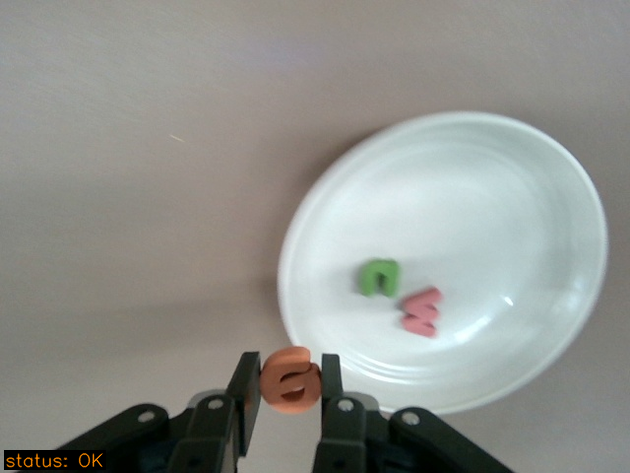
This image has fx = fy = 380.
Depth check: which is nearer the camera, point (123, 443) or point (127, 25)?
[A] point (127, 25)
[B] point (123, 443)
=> B
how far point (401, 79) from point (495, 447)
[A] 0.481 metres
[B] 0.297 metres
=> B
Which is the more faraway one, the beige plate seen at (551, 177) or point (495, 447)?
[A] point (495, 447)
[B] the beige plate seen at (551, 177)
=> A
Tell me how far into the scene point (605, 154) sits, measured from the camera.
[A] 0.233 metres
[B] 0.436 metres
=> A
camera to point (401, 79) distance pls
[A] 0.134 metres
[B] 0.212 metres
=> B
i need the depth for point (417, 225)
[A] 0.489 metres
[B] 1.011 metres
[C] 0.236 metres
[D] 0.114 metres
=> C
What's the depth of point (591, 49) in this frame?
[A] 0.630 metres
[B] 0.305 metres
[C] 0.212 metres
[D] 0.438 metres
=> C
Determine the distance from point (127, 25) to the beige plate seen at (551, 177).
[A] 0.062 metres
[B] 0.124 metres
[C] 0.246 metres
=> C
